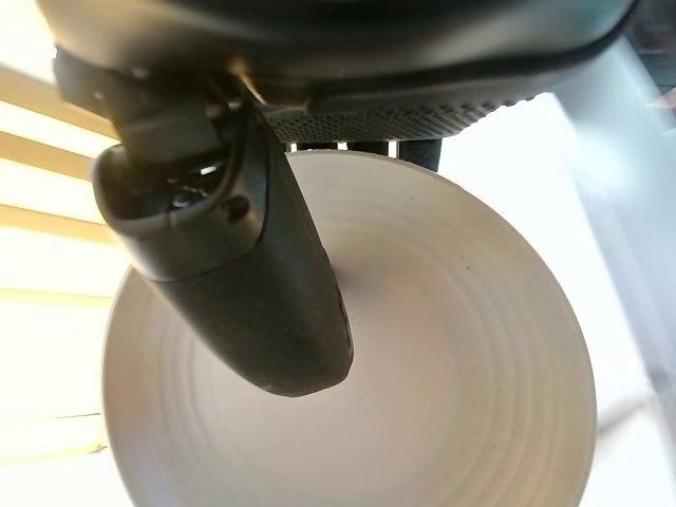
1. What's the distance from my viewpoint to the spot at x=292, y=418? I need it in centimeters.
14.4 centimeters
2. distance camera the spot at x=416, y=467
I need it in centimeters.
13.5 centimeters
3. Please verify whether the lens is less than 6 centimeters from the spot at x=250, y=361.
no
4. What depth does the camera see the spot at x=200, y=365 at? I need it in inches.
5.5 inches
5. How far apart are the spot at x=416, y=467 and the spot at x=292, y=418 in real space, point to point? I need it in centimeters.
5.7 centimeters
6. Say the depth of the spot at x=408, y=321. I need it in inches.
5.4 inches
